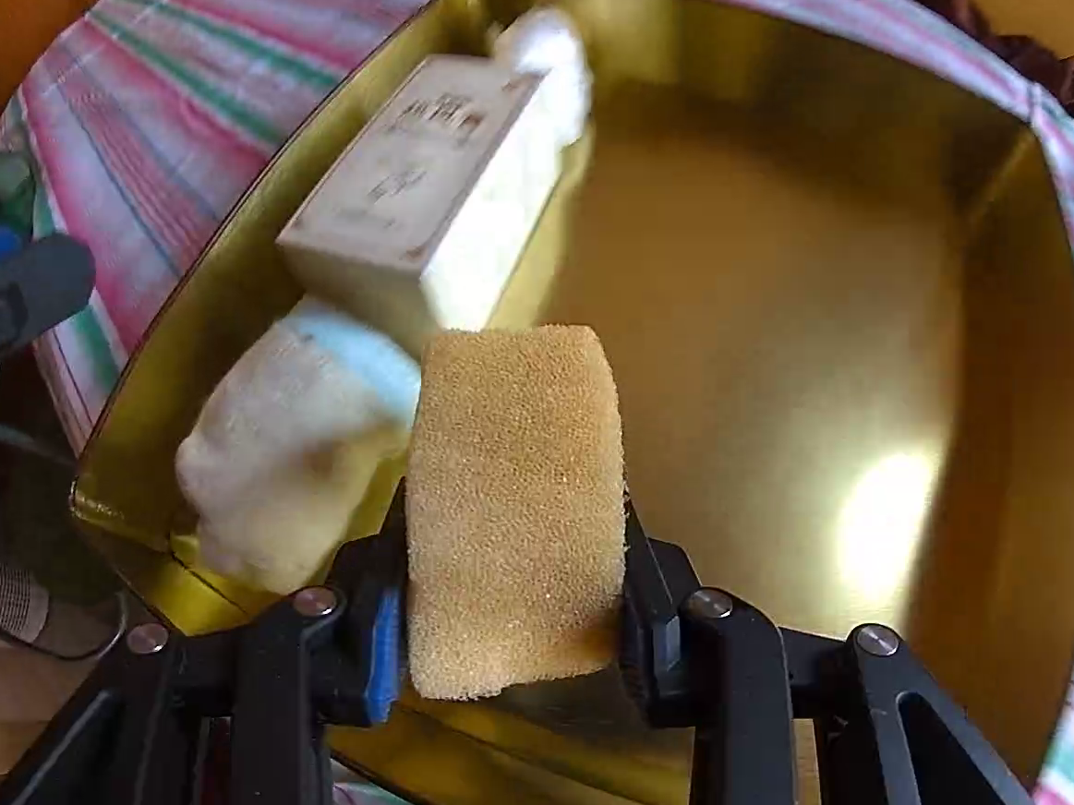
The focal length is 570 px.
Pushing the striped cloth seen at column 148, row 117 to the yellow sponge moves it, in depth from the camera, closer
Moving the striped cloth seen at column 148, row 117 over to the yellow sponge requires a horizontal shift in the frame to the right.
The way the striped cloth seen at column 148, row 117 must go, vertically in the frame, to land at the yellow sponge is down.
